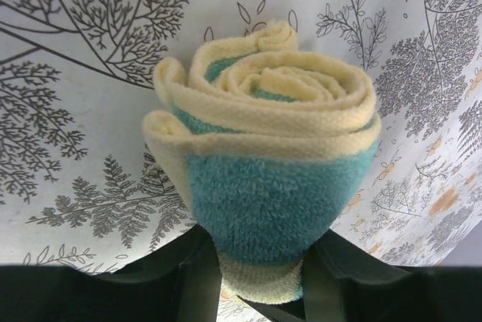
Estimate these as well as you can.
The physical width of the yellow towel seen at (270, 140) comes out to 7 centimetres.
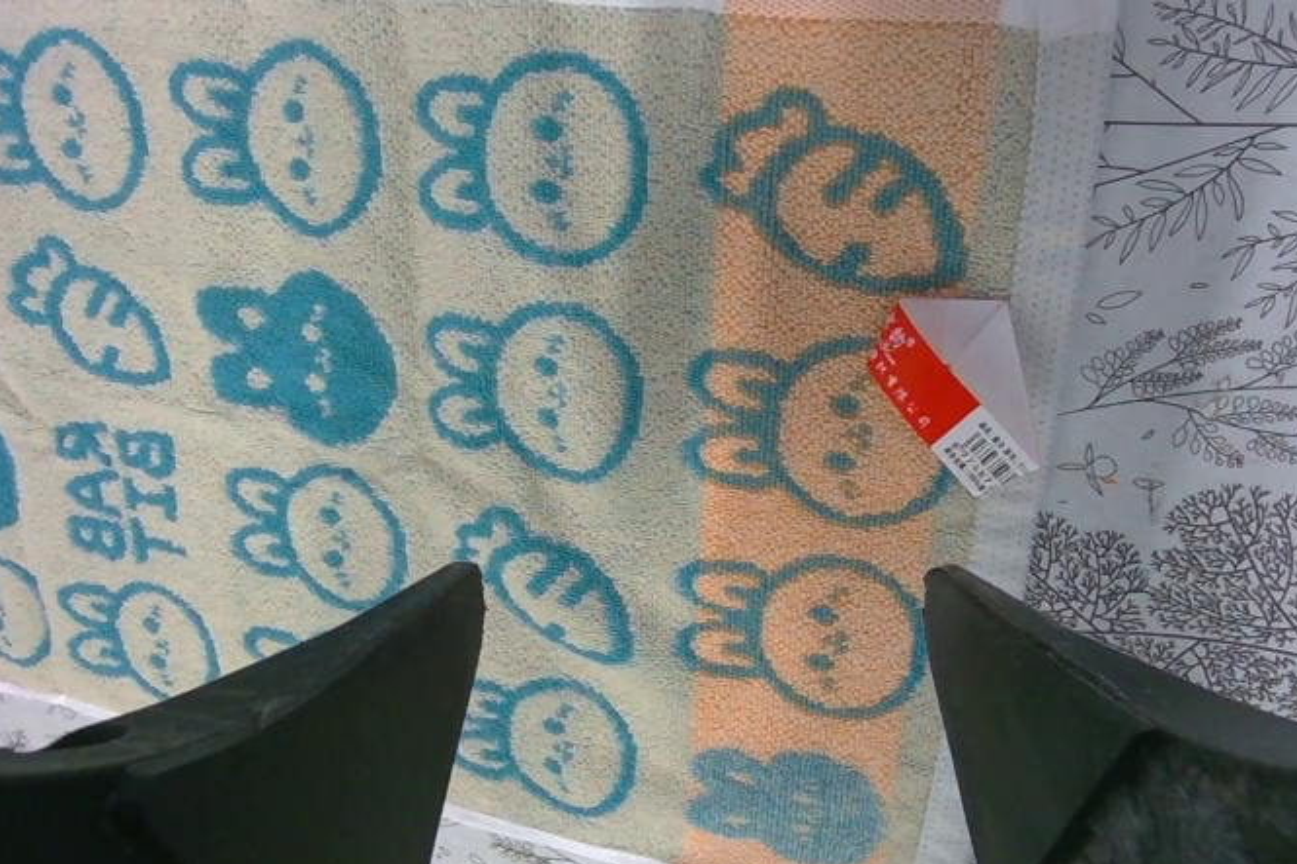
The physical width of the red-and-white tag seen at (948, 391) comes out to 3 centimetres.
